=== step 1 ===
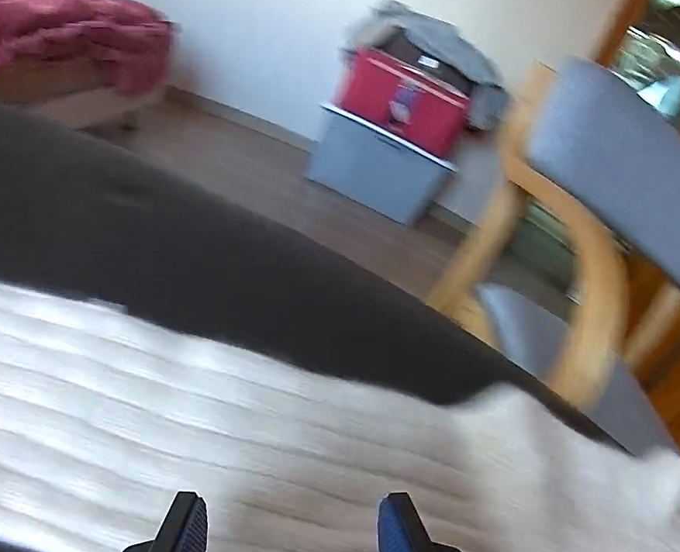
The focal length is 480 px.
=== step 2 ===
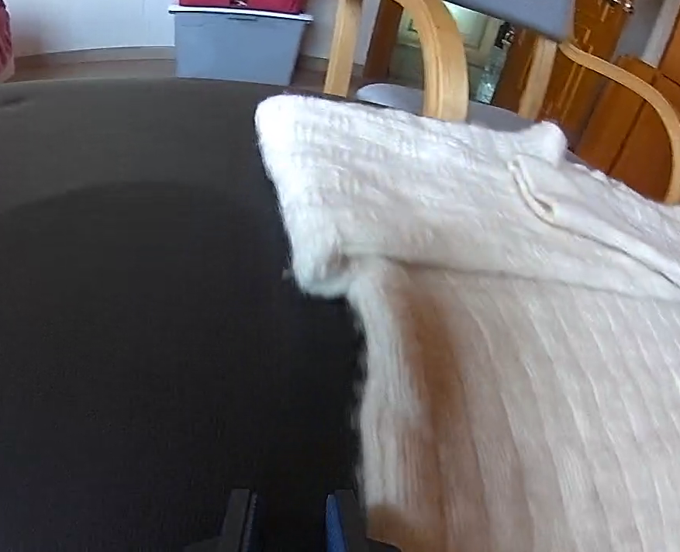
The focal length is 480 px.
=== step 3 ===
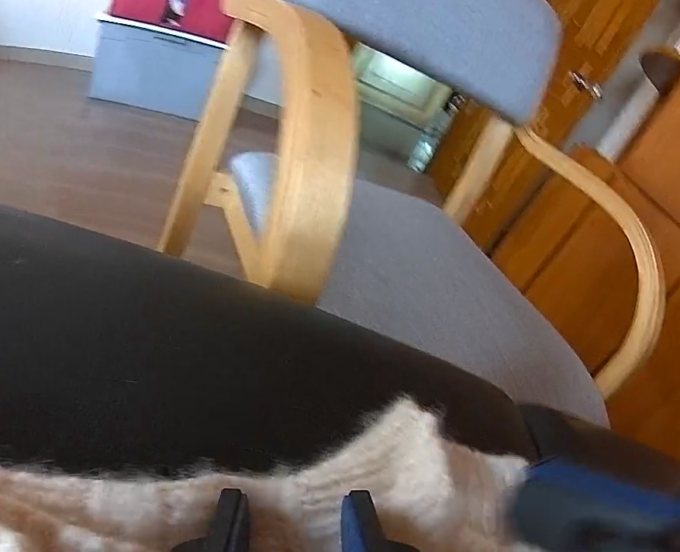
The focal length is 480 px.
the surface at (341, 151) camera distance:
0.26 m
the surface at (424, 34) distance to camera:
0.57 m
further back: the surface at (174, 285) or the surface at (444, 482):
the surface at (174, 285)
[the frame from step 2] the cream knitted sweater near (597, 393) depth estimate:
0.17 m
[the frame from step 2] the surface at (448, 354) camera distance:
0.17 m
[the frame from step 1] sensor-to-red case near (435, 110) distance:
1.80 m
